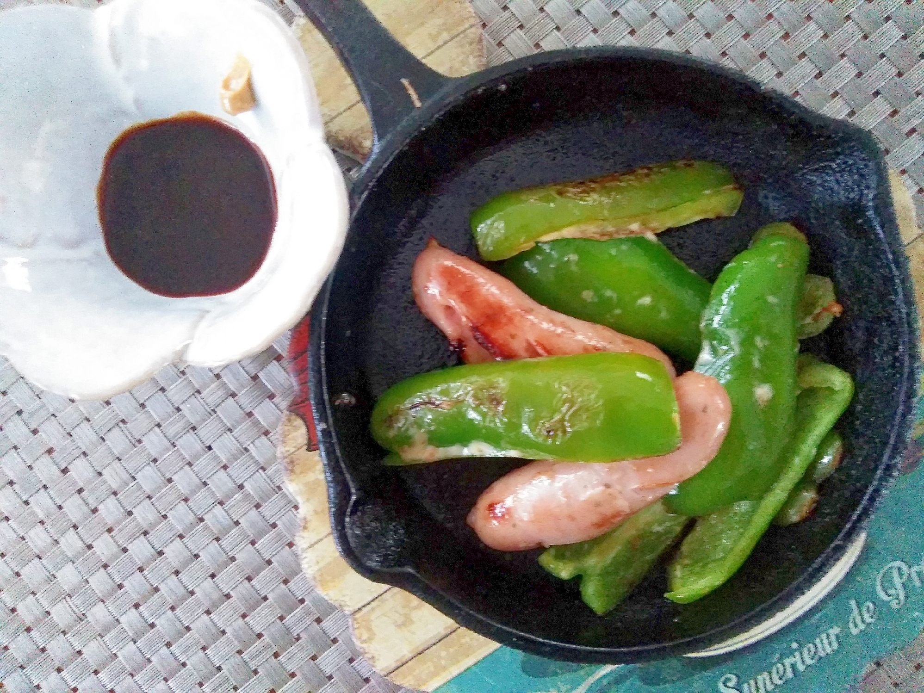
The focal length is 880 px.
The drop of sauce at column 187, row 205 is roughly 4.8 cm across.
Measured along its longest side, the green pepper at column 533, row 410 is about 7.9 cm.
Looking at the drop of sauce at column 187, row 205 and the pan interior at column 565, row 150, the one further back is the pan interior.
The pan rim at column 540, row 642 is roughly 16.4 cm across.
